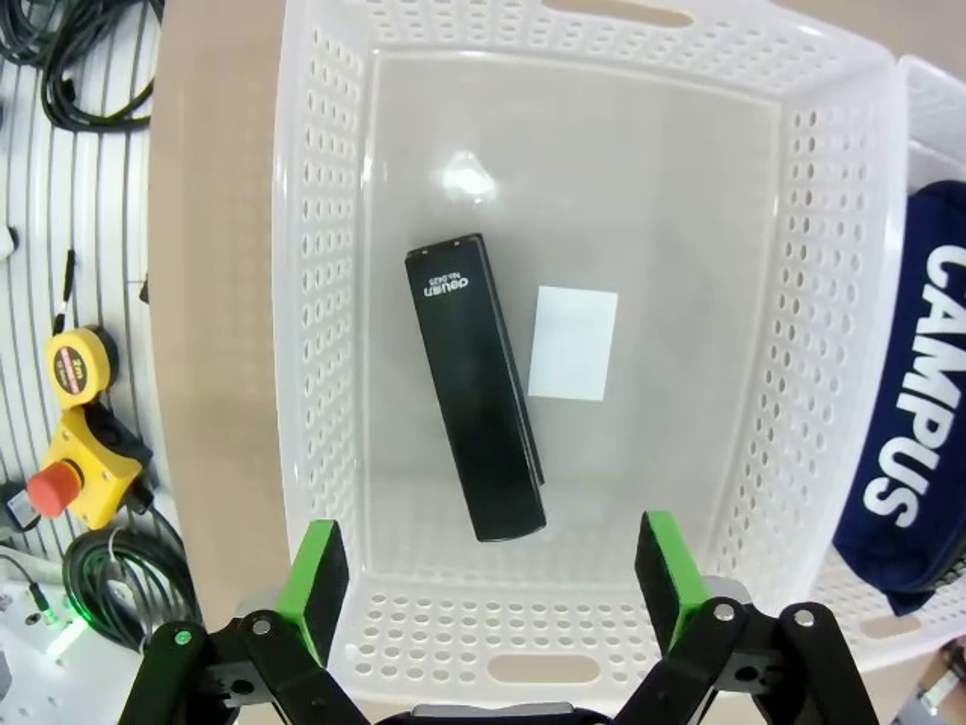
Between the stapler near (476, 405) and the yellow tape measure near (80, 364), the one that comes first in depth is the stapler.
